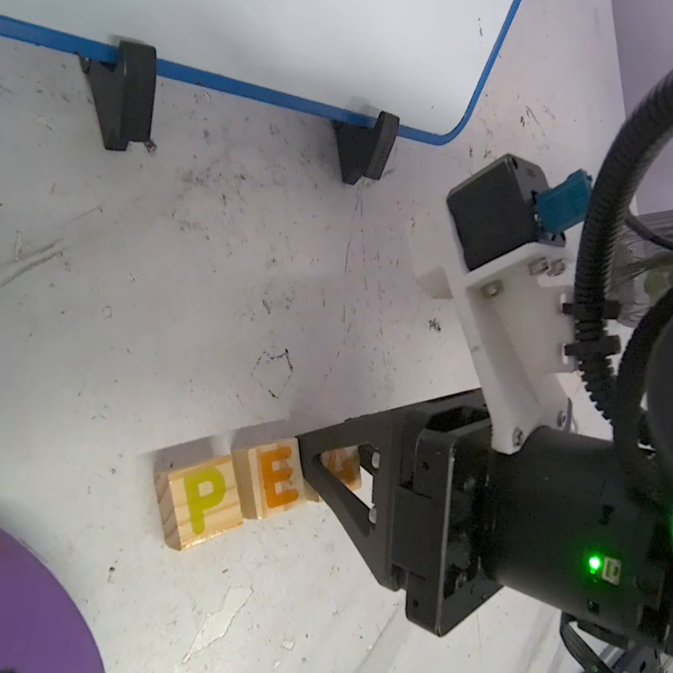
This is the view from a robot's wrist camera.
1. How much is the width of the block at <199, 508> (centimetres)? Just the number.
3.2
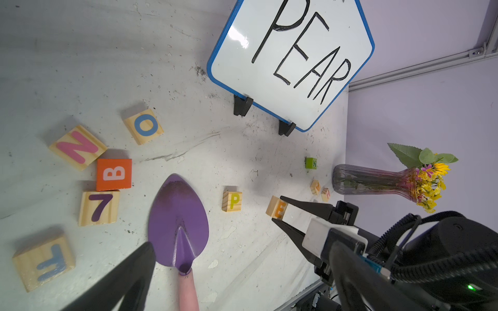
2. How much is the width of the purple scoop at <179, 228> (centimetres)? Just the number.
7.7
